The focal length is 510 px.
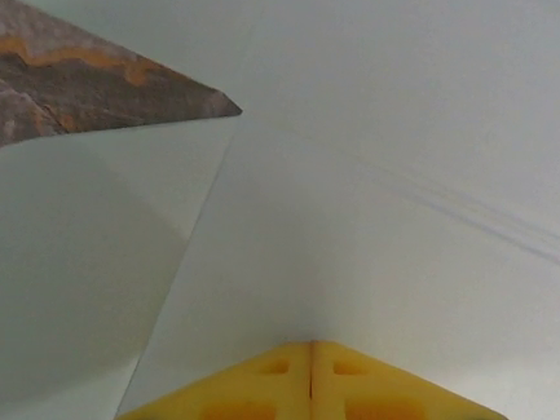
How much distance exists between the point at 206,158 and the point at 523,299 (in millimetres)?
67

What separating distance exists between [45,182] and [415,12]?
6.9cm

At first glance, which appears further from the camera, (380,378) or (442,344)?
(442,344)

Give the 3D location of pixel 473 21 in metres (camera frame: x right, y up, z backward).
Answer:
(0.034, 0.033, -0.085)

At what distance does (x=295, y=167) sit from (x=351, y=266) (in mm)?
21

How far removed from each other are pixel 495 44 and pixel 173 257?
0.068 m

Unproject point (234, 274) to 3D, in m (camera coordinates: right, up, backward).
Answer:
(-0.008, -0.011, -0.092)

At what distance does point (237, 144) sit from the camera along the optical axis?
0.087m

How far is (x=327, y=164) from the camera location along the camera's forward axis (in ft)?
0.292

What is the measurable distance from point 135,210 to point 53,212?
0.013 metres

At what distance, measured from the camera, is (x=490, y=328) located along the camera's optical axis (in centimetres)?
9.9

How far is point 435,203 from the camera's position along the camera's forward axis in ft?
0.302

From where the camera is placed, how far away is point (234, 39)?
0.083m

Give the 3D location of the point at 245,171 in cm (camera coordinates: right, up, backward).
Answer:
(-0.6, 0.7, -8.8)

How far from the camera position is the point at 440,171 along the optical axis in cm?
9.1

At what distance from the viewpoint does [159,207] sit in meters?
0.088

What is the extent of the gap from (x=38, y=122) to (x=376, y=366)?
0.067 m

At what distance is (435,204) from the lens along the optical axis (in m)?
0.092

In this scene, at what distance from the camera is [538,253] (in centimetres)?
9.6

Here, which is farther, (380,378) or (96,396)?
(96,396)
